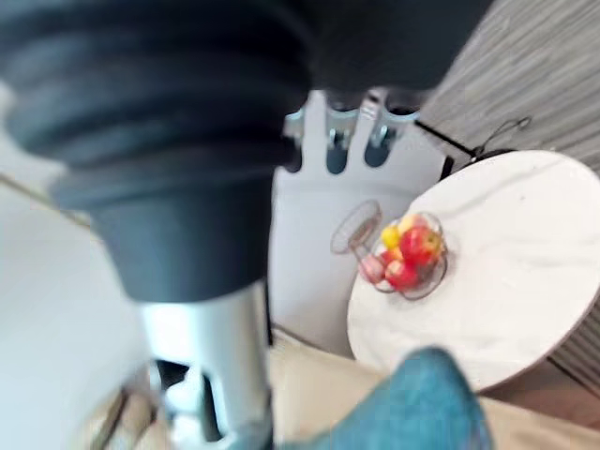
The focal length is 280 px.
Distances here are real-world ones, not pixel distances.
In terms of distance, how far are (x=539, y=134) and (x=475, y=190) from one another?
61.5 centimetres

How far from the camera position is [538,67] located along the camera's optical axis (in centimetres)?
121.9

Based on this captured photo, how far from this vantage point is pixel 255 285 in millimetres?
65

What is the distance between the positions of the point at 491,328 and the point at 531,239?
179 millimetres

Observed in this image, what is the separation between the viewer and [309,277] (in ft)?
2.885

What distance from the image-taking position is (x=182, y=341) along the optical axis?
0.198ft

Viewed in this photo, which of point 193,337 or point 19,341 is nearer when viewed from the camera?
point 193,337

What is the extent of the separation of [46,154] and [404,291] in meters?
0.715

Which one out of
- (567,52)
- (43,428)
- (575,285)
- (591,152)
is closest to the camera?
(575,285)

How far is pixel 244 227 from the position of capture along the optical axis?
0.173 feet

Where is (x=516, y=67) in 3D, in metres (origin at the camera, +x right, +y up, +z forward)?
(1.101, 0.828, 1.368)

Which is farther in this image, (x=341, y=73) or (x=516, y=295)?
(x=516, y=295)

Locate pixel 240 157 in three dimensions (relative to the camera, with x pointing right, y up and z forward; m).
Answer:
(-0.008, 0.013, 0.046)

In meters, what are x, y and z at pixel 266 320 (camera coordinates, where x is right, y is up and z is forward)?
(-0.007, -0.023, 0.076)

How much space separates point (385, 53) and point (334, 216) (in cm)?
94.9

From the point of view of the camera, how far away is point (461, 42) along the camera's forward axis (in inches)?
2.98

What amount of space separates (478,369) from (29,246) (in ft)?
3.064

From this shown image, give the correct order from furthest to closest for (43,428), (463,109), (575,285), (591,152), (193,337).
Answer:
1. (463,109)
2. (591,152)
3. (43,428)
4. (575,285)
5. (193,337)

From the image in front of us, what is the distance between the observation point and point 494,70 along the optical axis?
1532 mm

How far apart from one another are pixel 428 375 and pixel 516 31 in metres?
2.234

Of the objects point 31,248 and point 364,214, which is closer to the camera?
point 31,248

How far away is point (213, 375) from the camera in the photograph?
0.070 m

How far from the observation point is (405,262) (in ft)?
2.076
